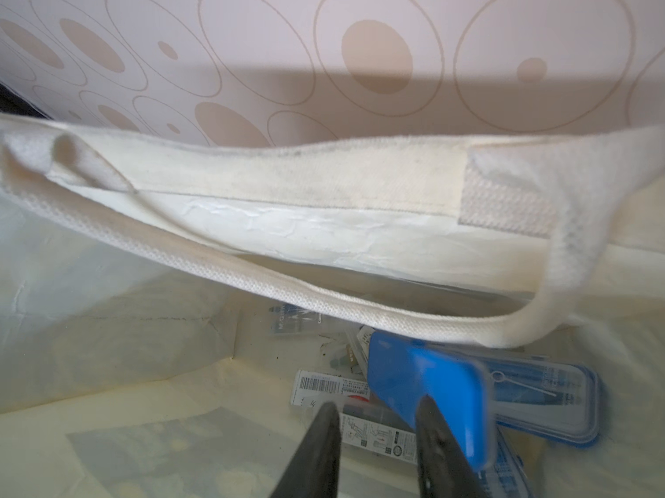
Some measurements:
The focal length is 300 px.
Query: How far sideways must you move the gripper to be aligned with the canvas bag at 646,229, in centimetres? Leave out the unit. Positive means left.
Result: -7
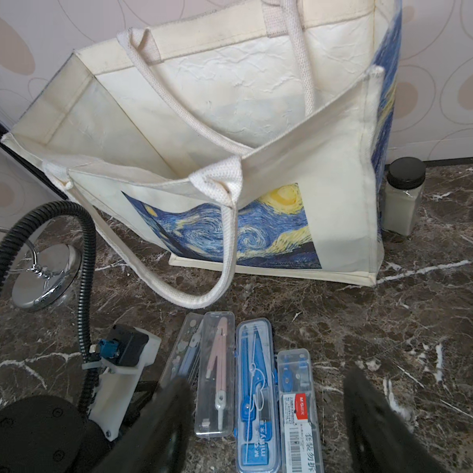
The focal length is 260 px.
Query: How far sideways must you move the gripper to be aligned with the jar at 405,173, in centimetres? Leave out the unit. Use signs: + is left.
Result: -17
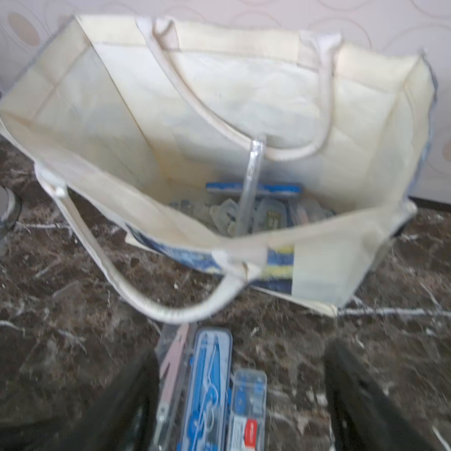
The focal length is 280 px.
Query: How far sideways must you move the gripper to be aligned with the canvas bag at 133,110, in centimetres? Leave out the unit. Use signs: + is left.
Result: 15
